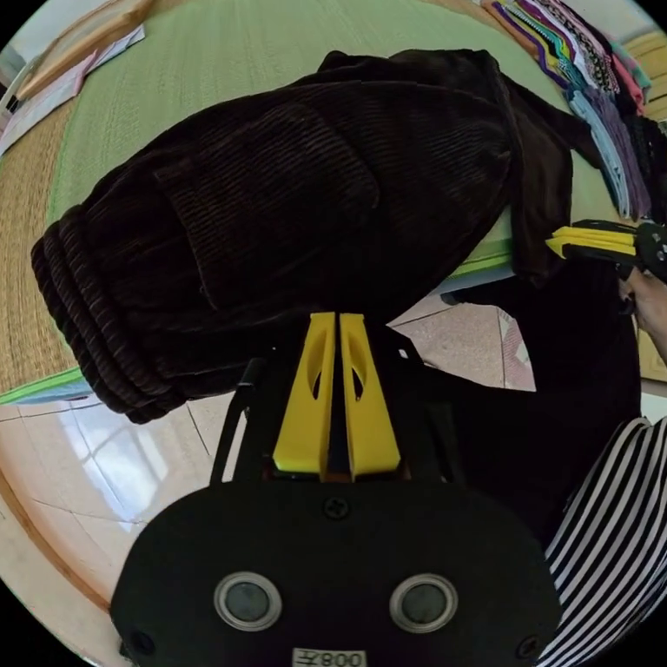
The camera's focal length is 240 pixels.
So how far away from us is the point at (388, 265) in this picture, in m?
0.206 meters
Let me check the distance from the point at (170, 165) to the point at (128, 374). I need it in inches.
6.6 inches
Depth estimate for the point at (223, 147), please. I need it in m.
0.154 meters
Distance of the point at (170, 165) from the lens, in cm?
14.3 centimeters
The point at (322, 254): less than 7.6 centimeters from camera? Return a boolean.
false
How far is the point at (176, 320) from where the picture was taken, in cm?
15.2 centimeters
